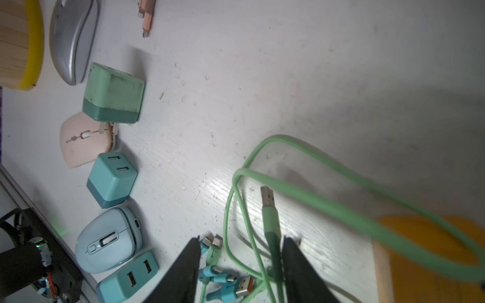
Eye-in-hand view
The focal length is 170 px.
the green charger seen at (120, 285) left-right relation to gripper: Left
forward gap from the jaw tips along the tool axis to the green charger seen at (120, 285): 2.8cm
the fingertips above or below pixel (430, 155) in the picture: Below
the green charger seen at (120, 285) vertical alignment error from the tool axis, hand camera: 9.5cm down
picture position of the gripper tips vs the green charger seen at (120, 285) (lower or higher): Higher
